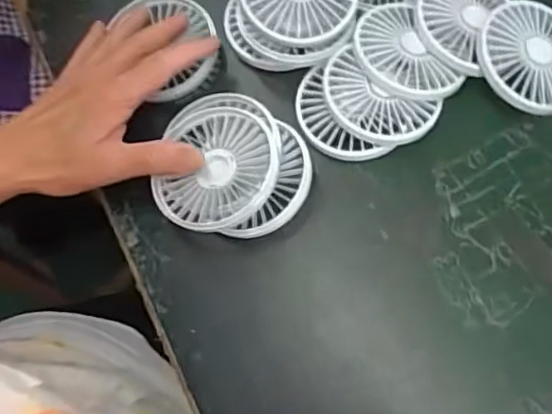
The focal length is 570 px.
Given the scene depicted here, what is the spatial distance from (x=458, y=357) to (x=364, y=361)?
6.2cm

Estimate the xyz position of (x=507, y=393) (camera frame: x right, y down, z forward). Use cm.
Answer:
(14.8, 11.9, 33.8)

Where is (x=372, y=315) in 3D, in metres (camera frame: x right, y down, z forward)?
(0.067, 0.075, 0.380)

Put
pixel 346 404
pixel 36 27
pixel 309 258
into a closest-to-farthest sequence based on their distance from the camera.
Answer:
1. pixel 346 404
2. pixel 309 258
3. pixel 36 27

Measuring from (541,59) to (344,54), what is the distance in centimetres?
14.3

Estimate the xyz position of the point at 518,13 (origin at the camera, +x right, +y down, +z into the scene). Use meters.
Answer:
(0.181, -0.144, 0.410)

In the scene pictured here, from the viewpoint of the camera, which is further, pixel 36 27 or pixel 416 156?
pixel 36 27

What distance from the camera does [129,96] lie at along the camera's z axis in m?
0.409

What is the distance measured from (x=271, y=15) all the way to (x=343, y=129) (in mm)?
100

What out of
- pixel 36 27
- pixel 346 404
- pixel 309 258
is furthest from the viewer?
pixel 36 27

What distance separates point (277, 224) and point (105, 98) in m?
0.139

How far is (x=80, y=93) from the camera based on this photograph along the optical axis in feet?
1.336

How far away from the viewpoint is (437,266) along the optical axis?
382 mm

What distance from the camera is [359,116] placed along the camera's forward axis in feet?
1.363

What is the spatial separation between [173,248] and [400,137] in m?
0.183

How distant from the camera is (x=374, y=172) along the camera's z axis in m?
0.413

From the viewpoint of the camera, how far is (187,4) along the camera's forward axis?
0.478m

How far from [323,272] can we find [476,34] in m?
0.206

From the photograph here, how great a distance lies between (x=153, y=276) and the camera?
0.417 m

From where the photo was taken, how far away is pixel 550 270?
0.364 meters

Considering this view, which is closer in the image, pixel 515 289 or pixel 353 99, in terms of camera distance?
pixel 515 289

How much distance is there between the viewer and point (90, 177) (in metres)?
0.398
